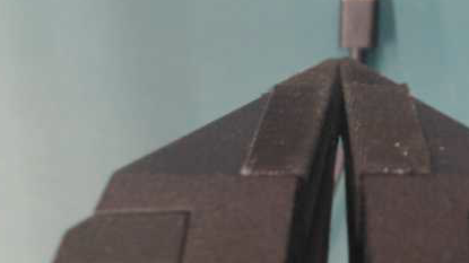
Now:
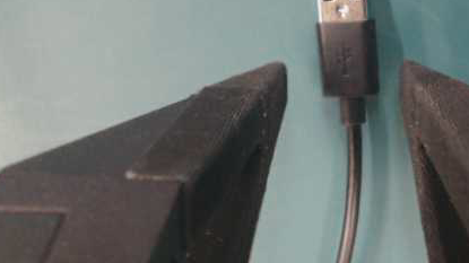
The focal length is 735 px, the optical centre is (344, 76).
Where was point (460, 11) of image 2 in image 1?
out of view
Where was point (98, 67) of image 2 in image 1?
[207, 17]
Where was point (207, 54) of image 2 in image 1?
[289, 16]
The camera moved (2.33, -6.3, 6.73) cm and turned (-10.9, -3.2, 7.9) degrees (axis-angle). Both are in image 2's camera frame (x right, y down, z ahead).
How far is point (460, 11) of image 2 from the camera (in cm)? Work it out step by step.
Match in image 1: out of view, so can't triangulate
Depth by eye ≈ 17.6 cm
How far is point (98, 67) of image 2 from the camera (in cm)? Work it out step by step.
Match in image 1: (207, 17)
Lens distortion: small
Corrected for the turn = (207, 17) rotated by (10.9, 3.2, -7.9) degrees = (229, -109)
Shift in y = -109 - 67 = -176 px
Pixels from centre = -109 - 76 = -185 px
Depth = (focal length × move down - pixels from centre × move ahead) / shift = (735 × (-6.3) - (-185) × 6.73) / (-176) = (-4630.5 - (-1245.05)) / (-176) = -3385.45 / (-176) = 19.2 cm
